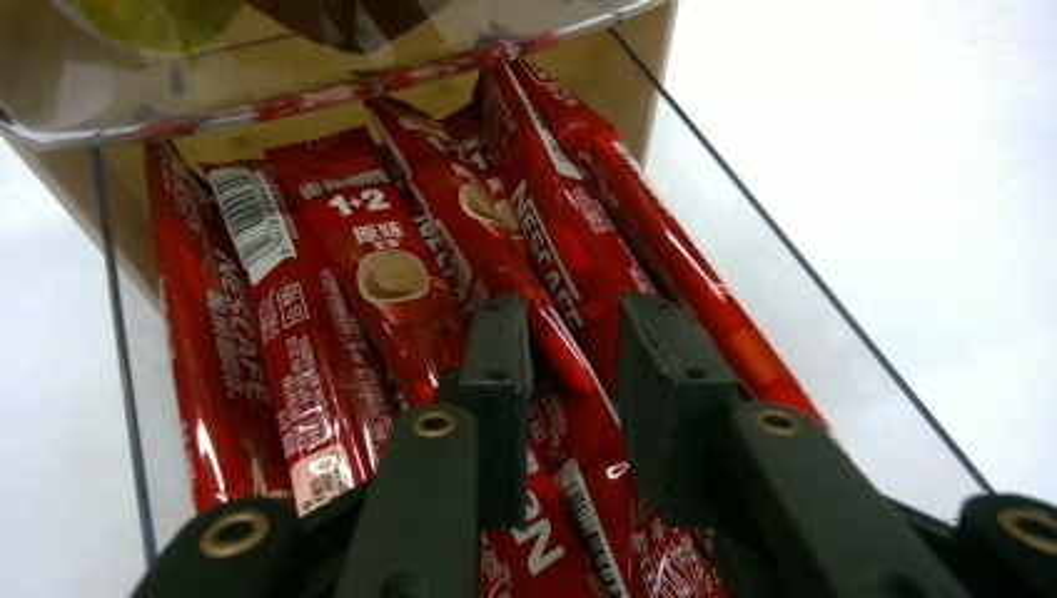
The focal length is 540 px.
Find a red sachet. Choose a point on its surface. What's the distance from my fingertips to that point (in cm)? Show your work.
Where the fingertips would meet: at (574, 335), depth ~ 11.4 cm
Red sachet: at (233, 447), depth ~ 9.1 cm
Ahead = object depth - fingertip depth = 9.1 - 11.4 = -2.3 cm
Right of the fingertips ~ -6.0 cm
Down from the fingertips ~ 1.8 cm
Straight-line distance = sqrt(ahead**2 + right**2 + down**2) = sqrt((-2.3)**2 + (-6.0)**2 + 1.8**2) = 6.7 cm
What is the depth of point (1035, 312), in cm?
18.8
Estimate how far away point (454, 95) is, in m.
0.140
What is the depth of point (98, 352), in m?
0.184
